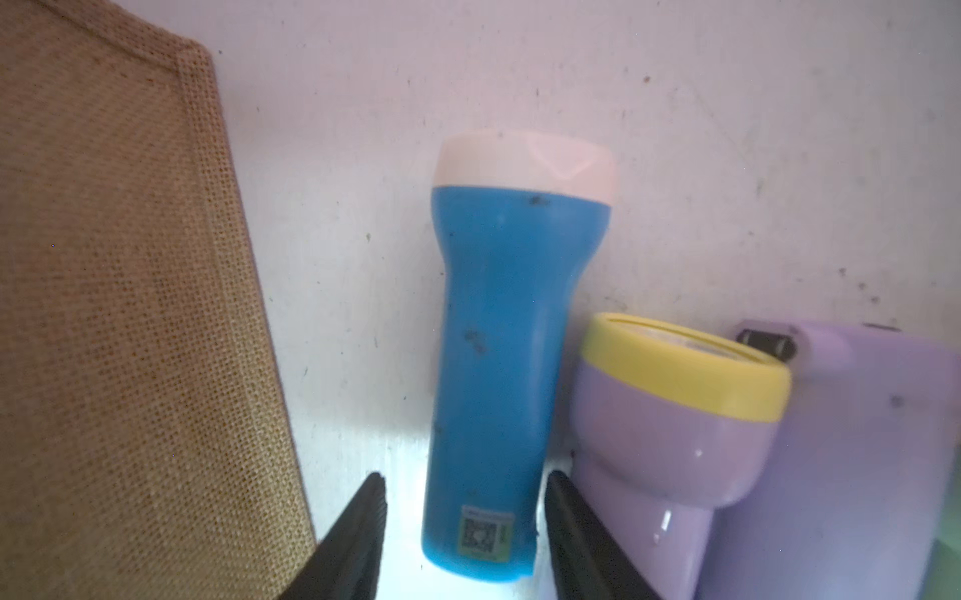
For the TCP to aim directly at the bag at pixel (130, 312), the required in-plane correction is 114 millimetres to the left and 34 millimetres up.
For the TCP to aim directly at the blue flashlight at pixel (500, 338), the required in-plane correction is 8 millimetres to the right and 41 millimetres up.
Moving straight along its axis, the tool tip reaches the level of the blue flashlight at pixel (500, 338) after 11 millimetres.
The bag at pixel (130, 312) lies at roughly 113 millimetres from the camera.
